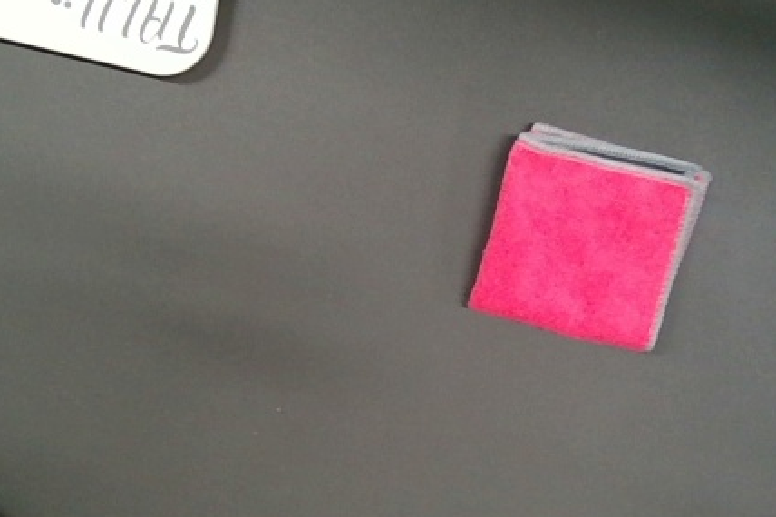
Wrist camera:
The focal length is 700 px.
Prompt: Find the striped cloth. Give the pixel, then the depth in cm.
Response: no striped cloth in view

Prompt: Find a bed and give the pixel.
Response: bed not visible

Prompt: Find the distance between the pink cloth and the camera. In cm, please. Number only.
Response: 43.9

